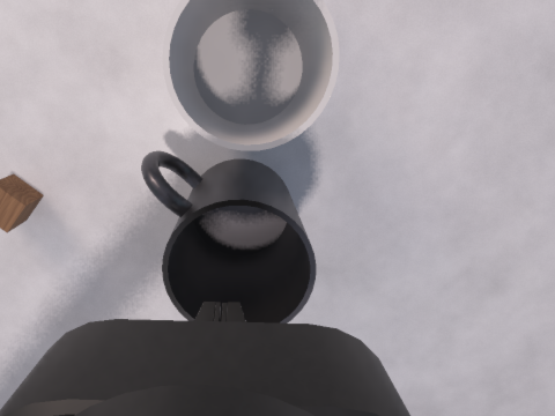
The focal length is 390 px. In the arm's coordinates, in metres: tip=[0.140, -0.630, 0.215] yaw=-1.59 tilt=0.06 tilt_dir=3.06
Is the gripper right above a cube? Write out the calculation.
Cube: at (8, 202)
Where the gripper would land: (231, 204)
Error right in the image ≈ -0.157 m
Error up in the image ≈ 0.005 m
Image right, in the arm's axes = (cos(yaw), sin(yaw)) = (cos(-1.59), sin(-1.59)) = (-0.019, -1.000)
Image up, in the arm's axes = (-sin(yaw), cos(yaw)) = (1.000, -0.019)
Move = error right × image right + error up × image up = -0.157 × (-0.019, -1.000) + 0.005 × (1.000, -0.019) = (0.008, 0.157) m
Goal = tip + move = (0.140, -0.630) + (0.008, 0.157) = (0.148, -0.473) m
Length of the move = √(0.008² + 0.157²) = 0.157 m
Lined up (within 0.02 m)? 0.157 ≥ 0.02, so no
